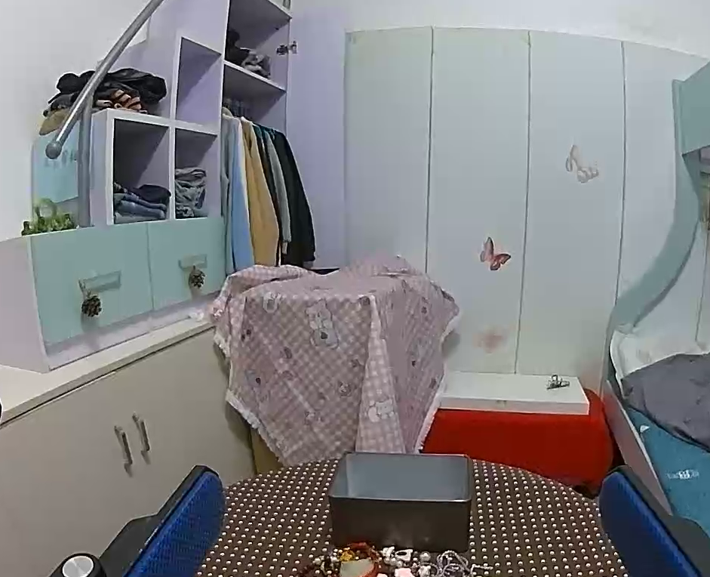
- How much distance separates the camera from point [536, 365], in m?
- roughly 1.799m
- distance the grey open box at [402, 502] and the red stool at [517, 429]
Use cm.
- roughly 124.8cm
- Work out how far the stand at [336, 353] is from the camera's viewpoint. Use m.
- roughly 1.244m
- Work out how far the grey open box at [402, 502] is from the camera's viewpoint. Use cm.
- roughly 41.0cm
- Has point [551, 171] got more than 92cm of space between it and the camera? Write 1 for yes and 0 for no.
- 1
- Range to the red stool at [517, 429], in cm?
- roughly 150.8cm
